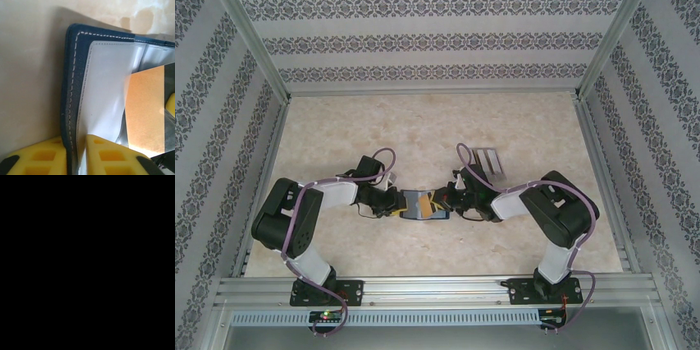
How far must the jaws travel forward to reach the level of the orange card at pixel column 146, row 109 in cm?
Depth-wise, along the approach, the orange card at pixel column 146, row 109 lies in front of the fingers by 3.0 centimeters.
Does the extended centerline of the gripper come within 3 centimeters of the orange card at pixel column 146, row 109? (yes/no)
no
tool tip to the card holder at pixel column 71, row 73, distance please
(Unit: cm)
The distance separating the card holder at pixel column 71, row 73 from the fingertips is 5.2 centimeters.
